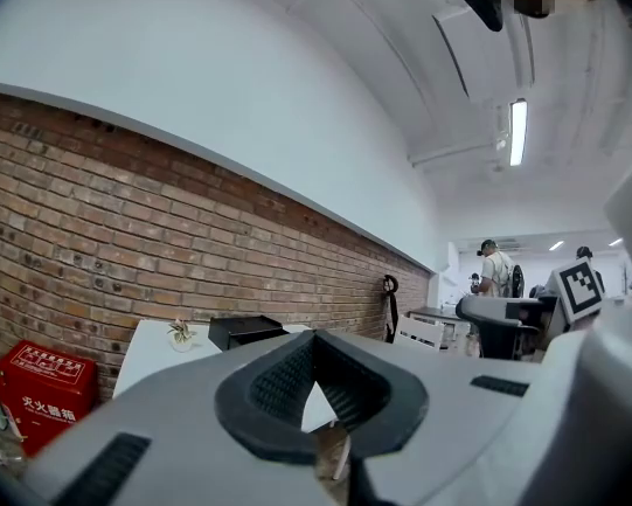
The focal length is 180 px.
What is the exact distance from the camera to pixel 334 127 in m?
1.030

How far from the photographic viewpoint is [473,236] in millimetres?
2756

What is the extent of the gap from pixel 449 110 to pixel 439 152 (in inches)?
23.12

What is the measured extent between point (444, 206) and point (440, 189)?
1.188 ft

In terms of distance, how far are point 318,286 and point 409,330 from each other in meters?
0.684

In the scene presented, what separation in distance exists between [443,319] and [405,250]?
1.184 metres

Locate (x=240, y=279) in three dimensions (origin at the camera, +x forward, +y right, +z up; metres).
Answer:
(0.770, -0.348, -0.128)

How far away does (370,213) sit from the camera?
1305 millimetres

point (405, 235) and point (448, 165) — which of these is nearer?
point (405, 235)

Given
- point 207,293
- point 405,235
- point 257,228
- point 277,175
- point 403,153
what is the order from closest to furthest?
point 207,293, point 277,175, point 257,228, point 405,235, point 403,153

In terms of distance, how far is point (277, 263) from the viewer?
910mm

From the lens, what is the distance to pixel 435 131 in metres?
1.903

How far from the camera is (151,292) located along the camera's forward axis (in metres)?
0.514

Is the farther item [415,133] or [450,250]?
[450,250]

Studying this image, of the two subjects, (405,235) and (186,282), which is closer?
(186,282)

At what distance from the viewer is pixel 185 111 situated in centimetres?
44.5

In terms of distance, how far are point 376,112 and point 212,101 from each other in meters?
1.762

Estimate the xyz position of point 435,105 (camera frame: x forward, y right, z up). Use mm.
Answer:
(1525, 1513, 1796)

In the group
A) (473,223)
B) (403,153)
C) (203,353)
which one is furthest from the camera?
(473,223)

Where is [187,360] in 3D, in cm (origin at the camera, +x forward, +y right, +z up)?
(38.2, -34.9, -30.5)

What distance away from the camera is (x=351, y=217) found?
3.695 feet

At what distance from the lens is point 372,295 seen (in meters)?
1.560

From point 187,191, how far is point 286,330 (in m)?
0.803
